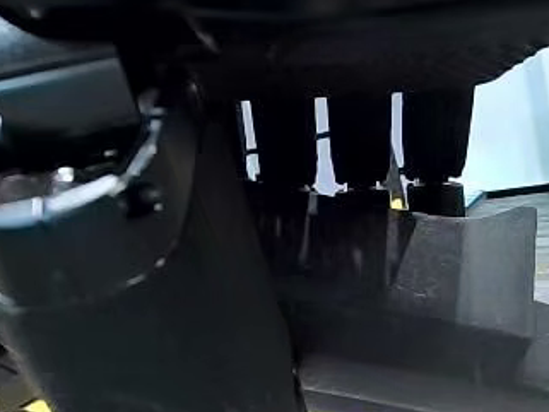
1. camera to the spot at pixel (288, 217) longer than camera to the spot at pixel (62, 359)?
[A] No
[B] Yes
[B]
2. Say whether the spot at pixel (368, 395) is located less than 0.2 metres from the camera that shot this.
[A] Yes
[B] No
[A]
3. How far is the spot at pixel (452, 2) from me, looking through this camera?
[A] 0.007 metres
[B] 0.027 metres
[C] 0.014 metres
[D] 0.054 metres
[D]
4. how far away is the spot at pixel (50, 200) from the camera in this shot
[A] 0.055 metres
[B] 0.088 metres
[A]
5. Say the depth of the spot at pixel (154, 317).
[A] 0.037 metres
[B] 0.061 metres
[B]
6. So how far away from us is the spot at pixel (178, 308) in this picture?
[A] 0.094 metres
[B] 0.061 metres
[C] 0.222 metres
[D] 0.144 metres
[B]
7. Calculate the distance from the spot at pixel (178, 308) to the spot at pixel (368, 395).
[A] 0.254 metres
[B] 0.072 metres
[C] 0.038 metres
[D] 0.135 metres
[C]
